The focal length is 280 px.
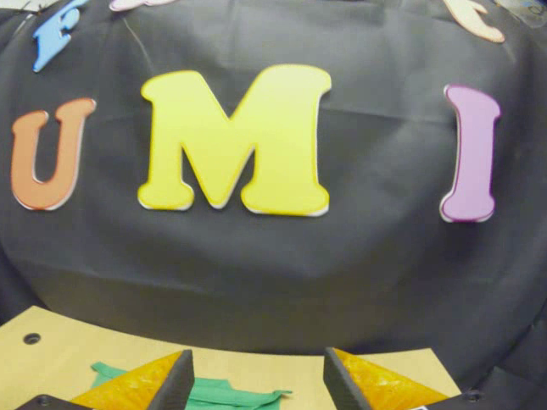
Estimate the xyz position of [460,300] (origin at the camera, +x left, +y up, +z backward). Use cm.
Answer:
(-41.7, -21.7, -46.2)

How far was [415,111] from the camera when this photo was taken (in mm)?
449

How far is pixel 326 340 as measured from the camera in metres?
0.491

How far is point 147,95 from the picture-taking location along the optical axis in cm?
47.0

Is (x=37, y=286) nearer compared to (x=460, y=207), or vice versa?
(x=460, y=207)

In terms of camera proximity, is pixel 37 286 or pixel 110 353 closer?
pixel 110 353

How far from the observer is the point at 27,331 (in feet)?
1.288

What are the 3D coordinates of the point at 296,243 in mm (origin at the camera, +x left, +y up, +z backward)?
(-40, -74, -458)

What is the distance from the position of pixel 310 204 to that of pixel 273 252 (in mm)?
113

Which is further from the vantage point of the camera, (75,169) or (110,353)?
(75,169)

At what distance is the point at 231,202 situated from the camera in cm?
46.2

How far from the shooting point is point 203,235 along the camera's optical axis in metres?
0.463

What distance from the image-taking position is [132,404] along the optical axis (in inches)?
2.51

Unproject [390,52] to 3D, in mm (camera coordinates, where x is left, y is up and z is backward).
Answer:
(-254, 378, -457)

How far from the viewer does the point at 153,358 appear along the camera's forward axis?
433 mm

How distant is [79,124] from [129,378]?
0.619m

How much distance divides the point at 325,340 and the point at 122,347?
0.443 metres

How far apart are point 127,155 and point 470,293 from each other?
2.591ft

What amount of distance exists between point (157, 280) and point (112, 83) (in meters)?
0.504

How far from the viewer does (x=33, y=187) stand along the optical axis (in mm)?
480

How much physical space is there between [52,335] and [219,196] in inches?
22.10
